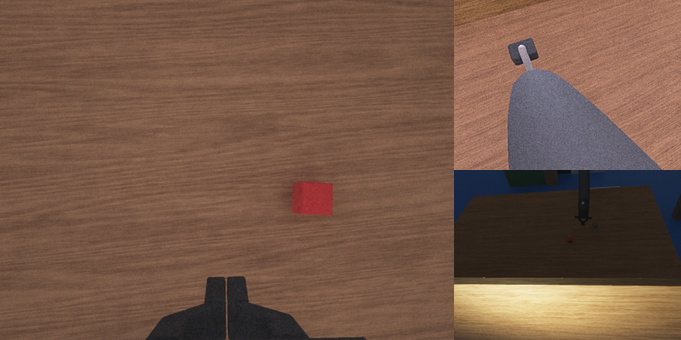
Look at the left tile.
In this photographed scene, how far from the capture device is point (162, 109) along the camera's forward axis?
257 millimetres

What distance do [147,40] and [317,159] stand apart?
0.187 metres

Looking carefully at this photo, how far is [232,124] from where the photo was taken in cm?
26.1

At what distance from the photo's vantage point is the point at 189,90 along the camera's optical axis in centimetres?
26.1

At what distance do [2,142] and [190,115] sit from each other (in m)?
0.159

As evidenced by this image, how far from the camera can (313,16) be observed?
0.277m

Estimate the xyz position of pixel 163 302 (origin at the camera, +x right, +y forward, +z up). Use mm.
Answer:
(-53, 241, -110)

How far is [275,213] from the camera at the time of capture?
255 millimetres

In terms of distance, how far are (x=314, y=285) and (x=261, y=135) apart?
13.9cm

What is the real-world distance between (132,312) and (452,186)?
30.7 cm

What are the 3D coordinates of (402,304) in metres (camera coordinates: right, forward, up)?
(0.155, 0.256, -0.119)

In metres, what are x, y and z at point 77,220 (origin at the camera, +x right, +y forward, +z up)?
(-0.125, 0.242, -0.042)

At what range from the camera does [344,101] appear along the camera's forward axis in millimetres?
271

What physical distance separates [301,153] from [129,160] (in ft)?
0.498

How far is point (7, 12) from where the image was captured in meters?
0.256

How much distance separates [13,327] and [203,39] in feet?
0.951

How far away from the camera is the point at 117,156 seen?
0.250 m

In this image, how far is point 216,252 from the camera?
0.814 ft
